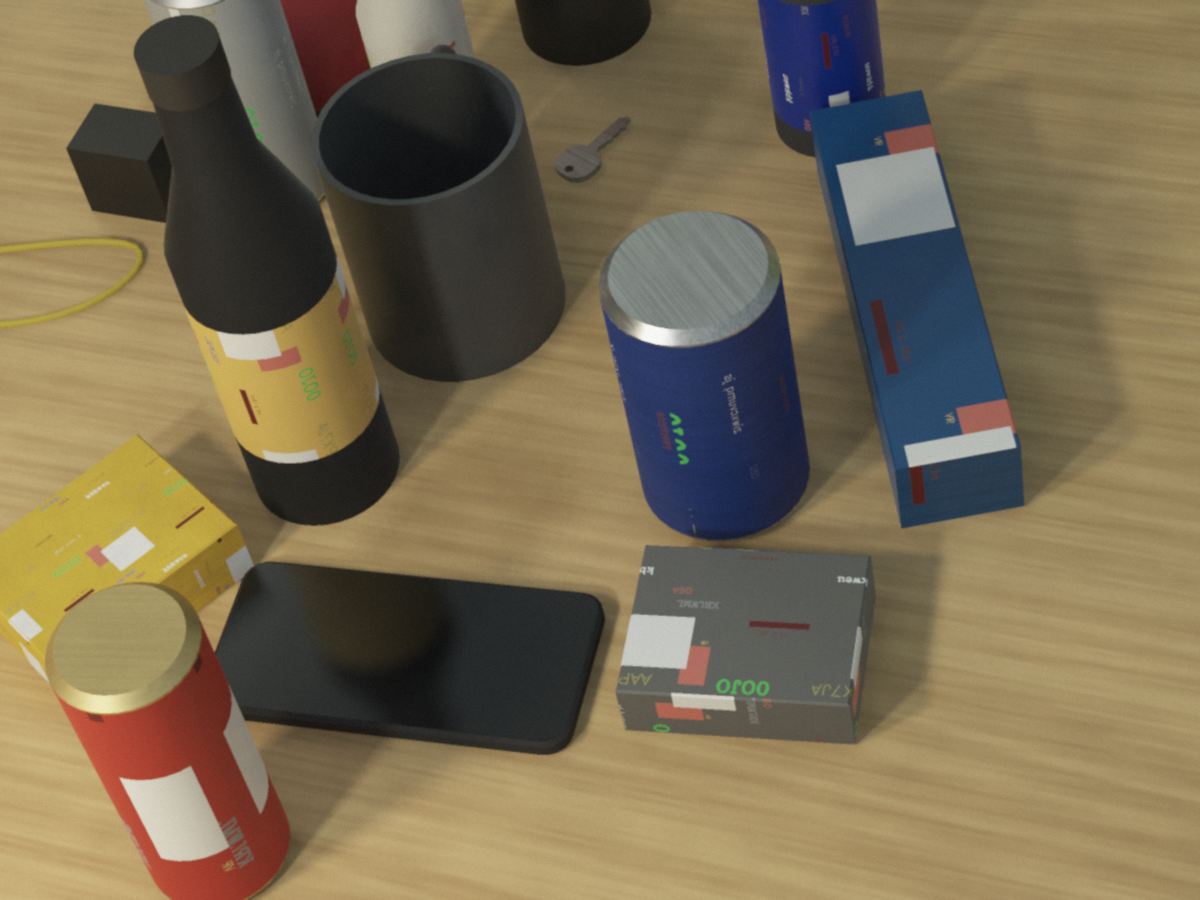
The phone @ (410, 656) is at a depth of 1060 millimetres.
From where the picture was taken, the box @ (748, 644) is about 1018 millimetres away.
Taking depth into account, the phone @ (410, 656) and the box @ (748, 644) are 132 millimetres apart.
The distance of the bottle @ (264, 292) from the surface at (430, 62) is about 160 millimetres.
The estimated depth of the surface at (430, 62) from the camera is 1129 millimetres.
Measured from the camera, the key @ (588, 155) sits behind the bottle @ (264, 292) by 209 millimetres.
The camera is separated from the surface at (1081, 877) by 967 millimetres.
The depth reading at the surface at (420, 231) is 1088 millimetres.
